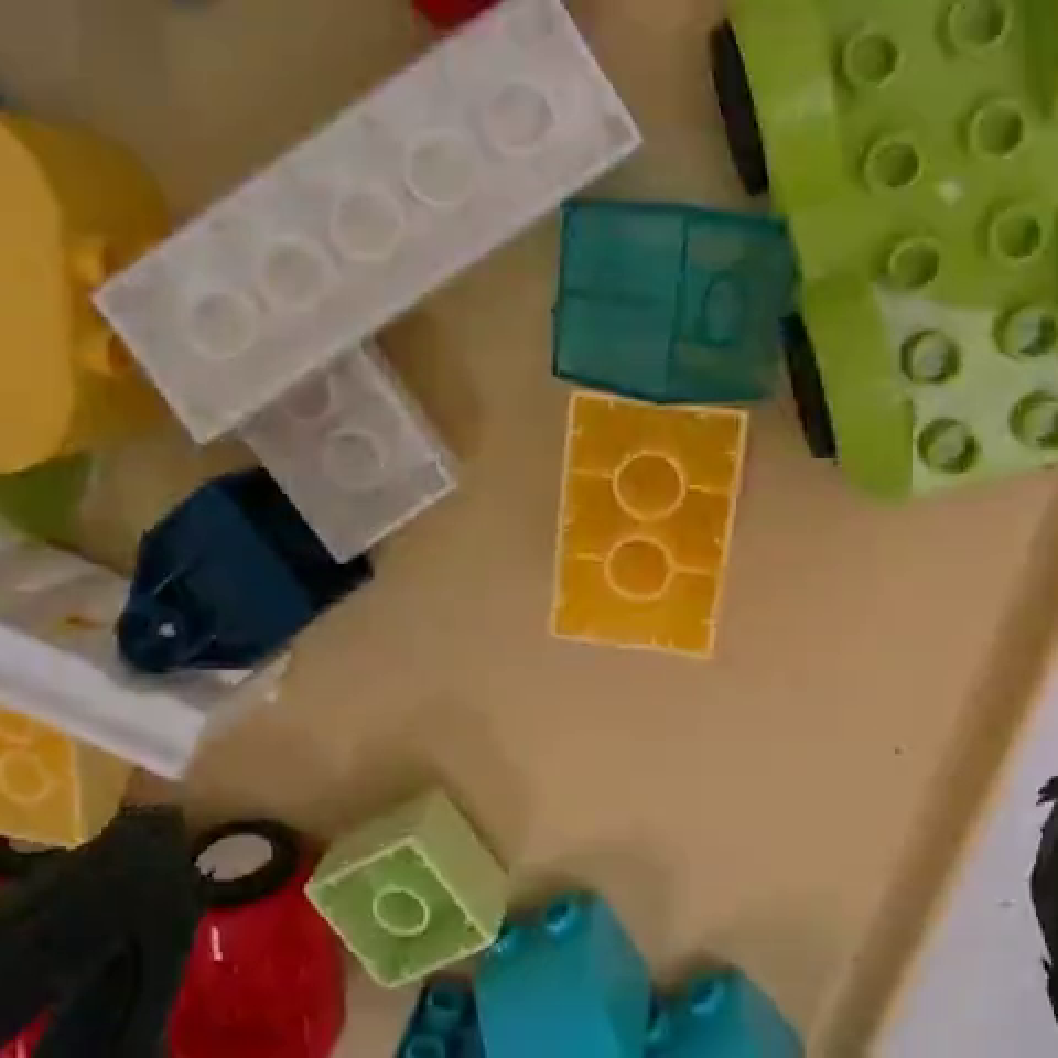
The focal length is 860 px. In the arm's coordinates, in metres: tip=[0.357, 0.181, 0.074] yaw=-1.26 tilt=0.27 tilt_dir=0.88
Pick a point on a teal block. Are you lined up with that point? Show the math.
Teal block: at (675, 296)
Spot straight below the gripper: (674, 627)
Error right in the image ~ 0.000 m
Error up in the image ~ 0.062 m
Image right, in the arm's axes = (cos(yaw), sin(yaw)) = (cos(-1.26), sin(-1.26)) = (0.306, -0.952)
Image up, in the arm's axes = (-sin(yaw), cos(yaw)) = (0.952, 0.306)
Move = error right * image right + error up * image up = 0.000 * (0.306, -0.952) + 0.062 * (0.952, 0.306) = (0.059, 0.019) m
Goal = tip + move = (0.357, 0.181) + (0.059, 0.019) = (0.416, 0.200) m
Length of the move = sqrt(0.059**2 + 0.019**2) = 0.062 m
Lined up (within 0.02 m)? 0.062 >= 0.02, so no
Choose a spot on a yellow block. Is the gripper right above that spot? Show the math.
Yellow block: at (651, 483)
Spot straight below the gripper: (674, 627)
Error right in the image ~ -0.003 m
Error up in the image ~ 0.028 m
Image right, in the arm's axes = (cos(yaw), sin(yaw)) = (cos(-1.26), sin(-1.26)) = (0.306, -0.952)
Image up, in the arm's axes = (-sin(yaw), cos(yaw)) = (0.952, 0.306)
Move = error right * image right + error up * image up = -0.003 * (0.306, -0.952) + 0.028 * (0.952, 0.306) = (0.026, 0.011) m
Goal = tip + move = (0.357, 0.181) + (0.026, 0.011) = (0.383, 0.192) m
Length of the move = sqrt(0.026**2 + 0.011**2) = 0.028 m
Lined up (within 0.02 m)? 0.028 >= 0.02, so no
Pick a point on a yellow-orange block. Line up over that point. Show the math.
Yellow-orange block: at (29, 783)
Spot straight below the gripper: (674, 627)
Error right in the image ~ -0.149 m
Error up in the image ~ -0.045 m
Image right, in the arm's axes = (cos(yaw), sin(yaw)) = (cos(-1.26), sin(-1.26)) = (0.306, -0.952)
Image up, in the arm's axes = (-sin(yaw), cos(yaw)) = (0.952, 0.306)
Move = error right * image right + error up * image up = -0.149 * (0.306, -0.952) + (-0.045) * (0.952, 0.306) = (-0.088, 0.128) m
Goal = tip + move = (0.357, 0.181) + (-0.088, 0.128) = (0.269, 0.309) m
Length of the move = sqrt((-0.088)**2 + 0.128**2) = 0.155 m
Already lined up (within 0.02 m)? 0.155 >= 0.02, so no
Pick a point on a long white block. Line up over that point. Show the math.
Long white block: at (470, 144)
Spot straight below the gripper: (674, 627)
Error right in the image ~ -0.035 m
Error up in the image ~ 0.088 m
Image right, in the arm's axes = (cos(yaw), sin(yaw)) = (cos(-1.26), sin(-1.26)) = (0.306, -0.952)
Image up, in the arm's axes = (-sin(yaw), cos(yaw)) = (0.952, 0.306)
Move = error right * image right + error up * image up = -0.035 * (0.306, -0.952) + 0.088 * (0.952, 0.306) = (0.073, 0.060) m
Goal = tip + move = (0.357, 0.181) + (0.073, 0.060) = (0.430, 0.241) m
Length of the move = sqrt(0.073**2 + 0.060**2) = 0.094 m
Already lined up (within 0.02 m)? 0.094 >= 0.02, so no
